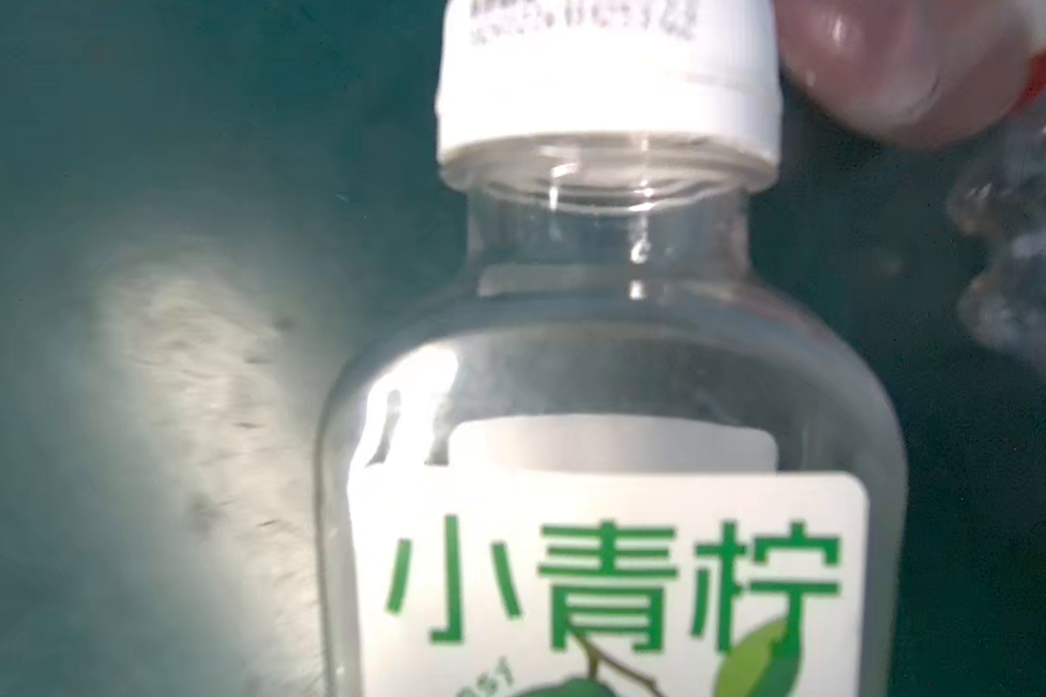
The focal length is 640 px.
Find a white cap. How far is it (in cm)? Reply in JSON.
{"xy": [598, 36], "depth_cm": 6.0}
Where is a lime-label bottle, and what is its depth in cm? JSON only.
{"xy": [629, 615], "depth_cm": 5.6}
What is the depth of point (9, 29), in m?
0.151
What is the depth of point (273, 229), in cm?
15.6
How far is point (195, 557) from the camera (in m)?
0.166
